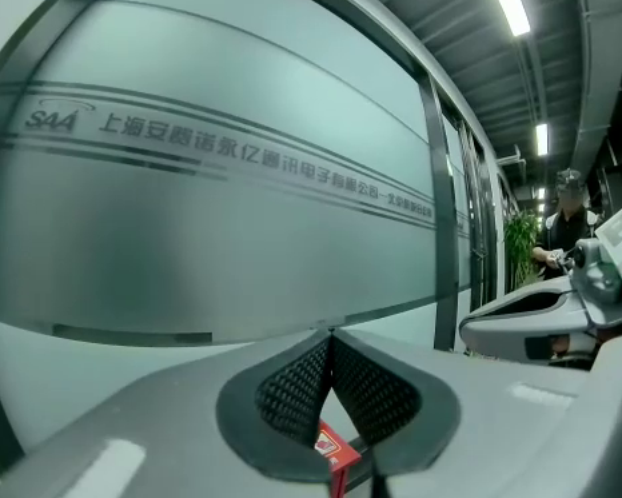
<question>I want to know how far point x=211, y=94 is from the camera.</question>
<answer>Point x=211, y=94 sits about 462 millimetres away.</answer>
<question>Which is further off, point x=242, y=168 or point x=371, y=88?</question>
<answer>The more distant is point x=371, y=88.</answer>
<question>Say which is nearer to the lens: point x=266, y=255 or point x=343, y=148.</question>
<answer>Point x=266, y=255, I think.</answer>
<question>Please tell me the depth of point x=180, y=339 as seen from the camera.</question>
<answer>That's 440 millimetres.</answer>
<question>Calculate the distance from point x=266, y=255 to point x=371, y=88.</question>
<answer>About 993 millimetres apart.</answer>
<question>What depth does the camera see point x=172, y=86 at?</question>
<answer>That's 402 millimetres.</answer>
